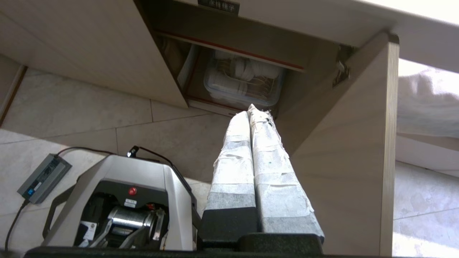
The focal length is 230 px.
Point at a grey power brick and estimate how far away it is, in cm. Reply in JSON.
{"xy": [43, 177], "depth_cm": 105.5}
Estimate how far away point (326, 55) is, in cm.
56.0
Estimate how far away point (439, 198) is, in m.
1.23
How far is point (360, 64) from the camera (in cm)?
39.0
